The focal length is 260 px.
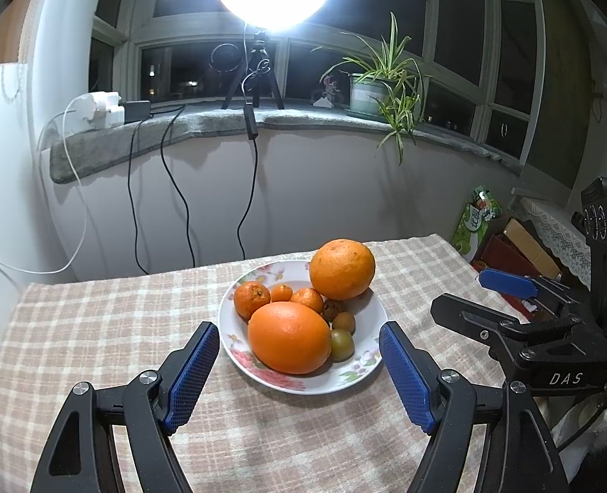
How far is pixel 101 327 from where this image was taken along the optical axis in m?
0.229

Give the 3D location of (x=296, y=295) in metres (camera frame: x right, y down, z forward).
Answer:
(-0.008, 0.053, 0.277)

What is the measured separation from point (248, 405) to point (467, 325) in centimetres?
19.2

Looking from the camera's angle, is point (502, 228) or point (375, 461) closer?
point (375, 461)

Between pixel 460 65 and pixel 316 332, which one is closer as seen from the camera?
pixel 316 332

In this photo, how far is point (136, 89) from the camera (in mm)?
806

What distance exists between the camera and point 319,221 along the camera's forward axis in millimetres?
607

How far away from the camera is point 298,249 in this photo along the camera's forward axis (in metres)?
0.630

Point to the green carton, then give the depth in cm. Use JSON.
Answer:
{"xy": [475, 224], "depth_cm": 73.5}

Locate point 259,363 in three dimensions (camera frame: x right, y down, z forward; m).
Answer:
(-0.040, 0.106, 0.214)

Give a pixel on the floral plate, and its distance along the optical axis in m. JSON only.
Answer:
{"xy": [371, 314], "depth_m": 0.275}

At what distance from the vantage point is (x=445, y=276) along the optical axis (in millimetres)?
387

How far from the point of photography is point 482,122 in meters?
1.466

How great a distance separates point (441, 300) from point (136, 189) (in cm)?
50.7

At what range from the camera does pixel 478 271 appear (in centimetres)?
70.9

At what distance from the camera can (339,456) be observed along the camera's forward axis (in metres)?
0.159

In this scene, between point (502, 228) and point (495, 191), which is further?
point (495, 191)

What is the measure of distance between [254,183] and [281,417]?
0.423 meters

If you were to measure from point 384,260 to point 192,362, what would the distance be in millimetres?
374
